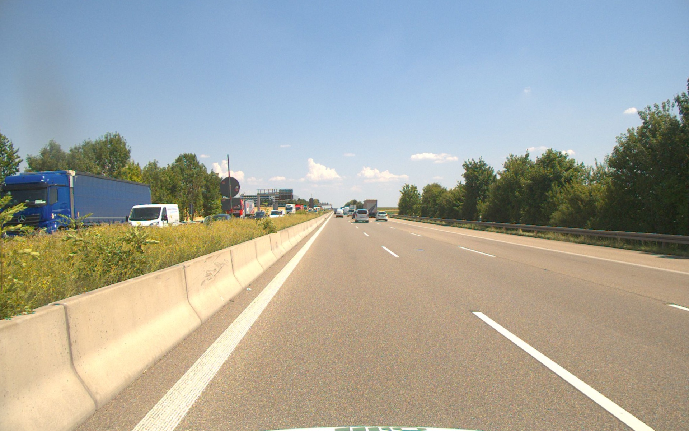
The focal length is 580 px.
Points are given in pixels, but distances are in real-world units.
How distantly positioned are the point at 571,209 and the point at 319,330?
37.1 meters

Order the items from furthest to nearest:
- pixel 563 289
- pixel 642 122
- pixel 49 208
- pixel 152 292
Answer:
pixel 642 122 → pixel 49 208 → pixel 563 289 → pixel 152 292

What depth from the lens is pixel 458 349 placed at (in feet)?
21.7

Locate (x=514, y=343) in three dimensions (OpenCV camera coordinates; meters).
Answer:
(1.97, 1.51, 6.97)

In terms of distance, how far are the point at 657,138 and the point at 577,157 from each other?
16.4 meters

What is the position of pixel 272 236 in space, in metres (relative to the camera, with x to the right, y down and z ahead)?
(-2.54, 0.75, 18.87)

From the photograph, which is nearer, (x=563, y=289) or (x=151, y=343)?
(x=151, y=343)

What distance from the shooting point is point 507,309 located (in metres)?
9.40

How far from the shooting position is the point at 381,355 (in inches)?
248

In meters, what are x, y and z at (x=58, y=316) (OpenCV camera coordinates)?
(-2.16, 0.74, 4.28)

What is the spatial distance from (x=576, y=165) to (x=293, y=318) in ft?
145

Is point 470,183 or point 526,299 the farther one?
point 470,183

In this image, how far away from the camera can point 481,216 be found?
206 feet

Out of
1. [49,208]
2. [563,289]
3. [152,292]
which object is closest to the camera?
[152,292]

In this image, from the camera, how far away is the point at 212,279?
9534mm

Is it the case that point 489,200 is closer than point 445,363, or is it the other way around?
point 445,363

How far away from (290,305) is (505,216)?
1986 inches

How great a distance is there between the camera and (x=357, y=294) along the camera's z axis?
11.0 metres

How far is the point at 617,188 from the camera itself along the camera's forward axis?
34.4 meters

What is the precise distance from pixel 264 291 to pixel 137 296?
545cm

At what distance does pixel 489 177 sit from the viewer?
69317mm

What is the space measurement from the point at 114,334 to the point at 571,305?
7.51 m

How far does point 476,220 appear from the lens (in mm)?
68008
